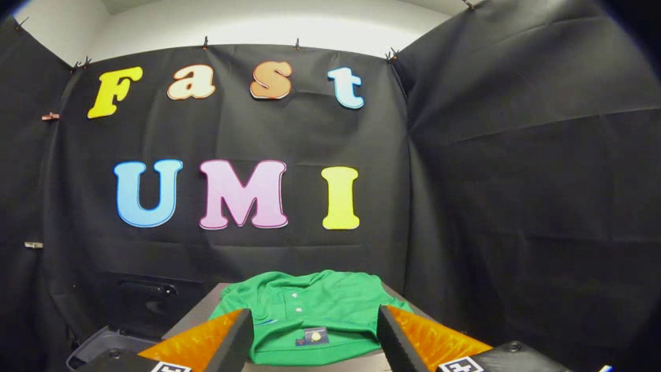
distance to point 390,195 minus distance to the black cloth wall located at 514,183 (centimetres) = 47.5
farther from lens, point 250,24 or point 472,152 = point 250,24
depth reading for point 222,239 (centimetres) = 89.0
